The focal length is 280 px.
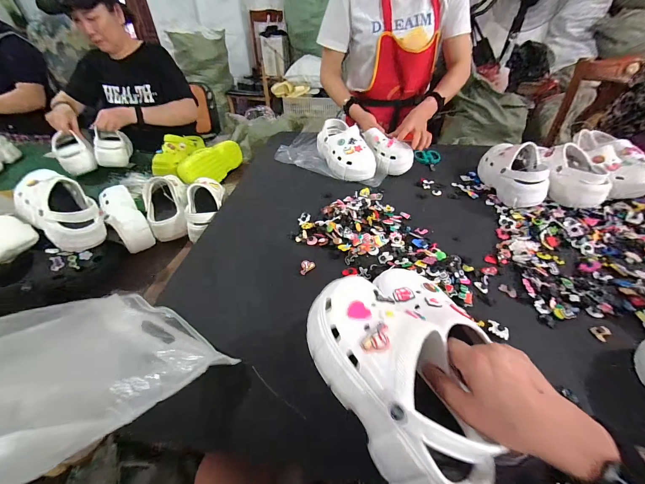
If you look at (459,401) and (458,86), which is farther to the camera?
(458,86)

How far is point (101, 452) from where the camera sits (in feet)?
2.185

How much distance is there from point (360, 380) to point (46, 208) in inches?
29.06

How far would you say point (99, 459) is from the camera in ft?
2.159

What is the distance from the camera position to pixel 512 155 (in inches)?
28.09

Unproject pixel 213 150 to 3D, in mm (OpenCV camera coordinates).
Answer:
(-382, -321, 969)

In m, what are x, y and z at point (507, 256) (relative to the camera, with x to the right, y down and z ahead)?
(0.390, 0.030, 0.582)

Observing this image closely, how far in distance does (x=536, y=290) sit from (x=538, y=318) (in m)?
0.059

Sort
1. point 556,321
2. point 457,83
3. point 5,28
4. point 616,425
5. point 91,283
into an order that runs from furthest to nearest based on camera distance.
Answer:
point 5,28
point 457,83
point 91,283
point 556,321
point 616,425

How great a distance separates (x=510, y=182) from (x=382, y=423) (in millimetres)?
661

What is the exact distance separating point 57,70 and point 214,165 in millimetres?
1450

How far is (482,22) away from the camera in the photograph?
2.120 m

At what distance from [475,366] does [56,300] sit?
0.783 metres

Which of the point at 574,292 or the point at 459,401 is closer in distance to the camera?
the point at 459,401

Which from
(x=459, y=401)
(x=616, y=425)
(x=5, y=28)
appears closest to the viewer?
(x=459, y=401)

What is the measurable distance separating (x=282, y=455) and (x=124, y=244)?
60.6cm

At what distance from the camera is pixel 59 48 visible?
1501 mm

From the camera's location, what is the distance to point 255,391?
55.4 centimetres

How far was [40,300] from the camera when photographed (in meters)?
0.573

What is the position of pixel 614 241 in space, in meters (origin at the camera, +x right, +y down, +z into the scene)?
(0.655, -0.002, 0.619)

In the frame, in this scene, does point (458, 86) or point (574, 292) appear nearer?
point (574, 292)

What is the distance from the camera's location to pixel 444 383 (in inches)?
11.13

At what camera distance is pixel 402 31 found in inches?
30.33
